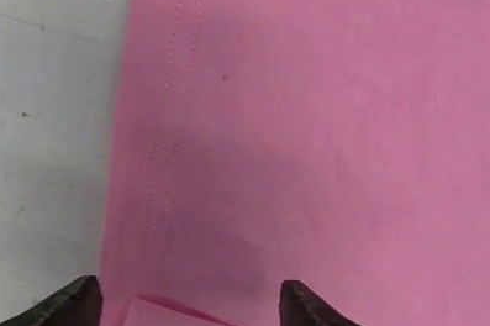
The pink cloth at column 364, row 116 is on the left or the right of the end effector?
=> right
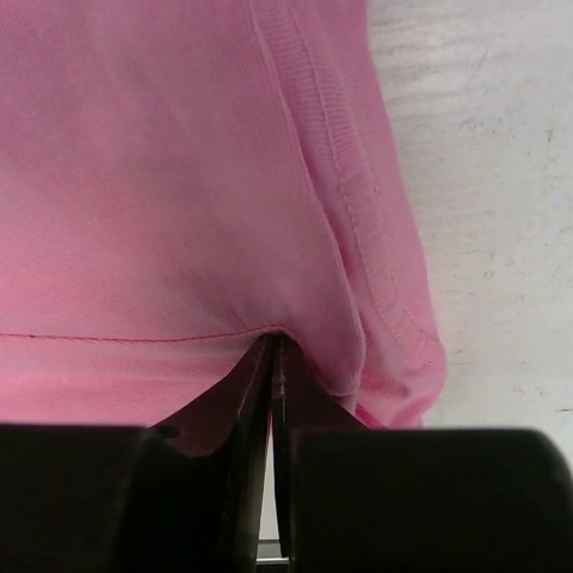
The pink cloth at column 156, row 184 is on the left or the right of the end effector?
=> left
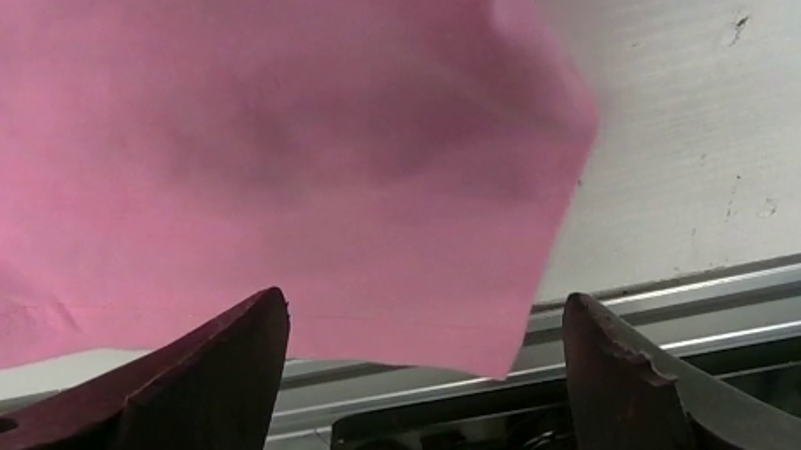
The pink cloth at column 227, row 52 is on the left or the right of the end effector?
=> left
